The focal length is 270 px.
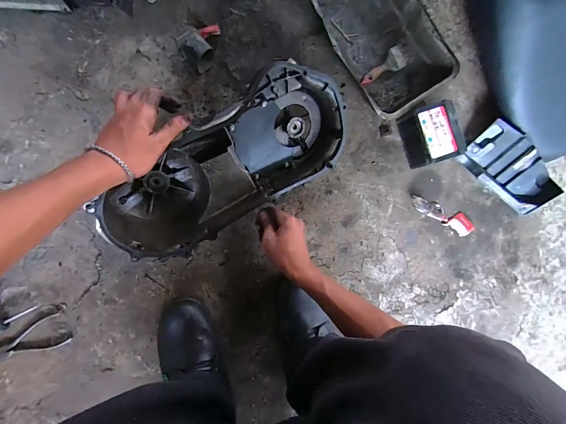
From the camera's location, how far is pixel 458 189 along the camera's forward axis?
1.952 feet

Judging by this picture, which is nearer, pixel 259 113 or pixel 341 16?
pixel 259 113

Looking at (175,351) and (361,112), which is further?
(361,112)

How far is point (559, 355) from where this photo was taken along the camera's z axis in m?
0.626

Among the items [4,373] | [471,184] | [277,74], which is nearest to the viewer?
[277,74]

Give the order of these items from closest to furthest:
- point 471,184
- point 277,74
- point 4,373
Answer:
point 277,74, point 4,373, point 471,184

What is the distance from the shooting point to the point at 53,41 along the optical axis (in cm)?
46.6

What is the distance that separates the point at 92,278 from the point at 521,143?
864 millimetres

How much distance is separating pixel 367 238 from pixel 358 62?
1.196ft

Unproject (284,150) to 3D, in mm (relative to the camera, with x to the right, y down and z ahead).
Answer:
(4, -113, 501)

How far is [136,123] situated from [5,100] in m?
0.336

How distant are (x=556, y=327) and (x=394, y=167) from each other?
1.731 feet

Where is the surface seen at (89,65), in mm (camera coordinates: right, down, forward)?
(-342, -259, 481)

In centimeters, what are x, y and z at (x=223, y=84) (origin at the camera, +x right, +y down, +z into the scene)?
(-11.4, -24.4, 51.9)

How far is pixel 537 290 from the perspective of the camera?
615 millimetres

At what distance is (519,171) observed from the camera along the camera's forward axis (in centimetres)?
58.4

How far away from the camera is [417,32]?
0.554 metres

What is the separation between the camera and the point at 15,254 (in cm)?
22.0

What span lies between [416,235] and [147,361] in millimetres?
573

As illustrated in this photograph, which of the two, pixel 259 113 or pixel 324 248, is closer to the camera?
pixel 259 113

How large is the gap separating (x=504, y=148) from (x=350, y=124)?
329 millimetres

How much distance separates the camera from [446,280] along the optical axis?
584mm

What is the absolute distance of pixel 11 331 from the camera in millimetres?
442
